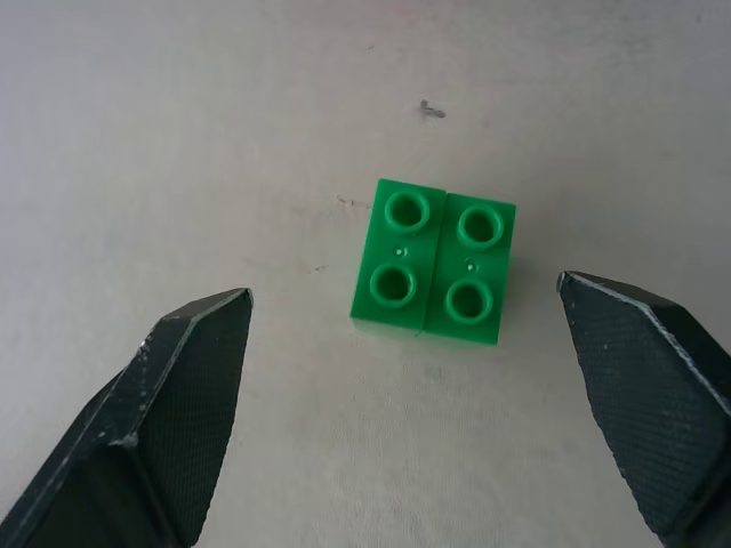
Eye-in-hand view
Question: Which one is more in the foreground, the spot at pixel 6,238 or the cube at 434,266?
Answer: the cube at 434,266

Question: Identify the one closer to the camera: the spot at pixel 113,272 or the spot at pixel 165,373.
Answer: the spot at pixel 165,373

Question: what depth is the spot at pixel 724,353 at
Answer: about 6 cm

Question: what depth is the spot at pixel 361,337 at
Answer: about 12 cm

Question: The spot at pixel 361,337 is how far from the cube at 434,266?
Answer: about 3 cm

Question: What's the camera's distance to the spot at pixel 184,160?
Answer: about 13 cm

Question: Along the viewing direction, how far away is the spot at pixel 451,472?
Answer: about 12 cm

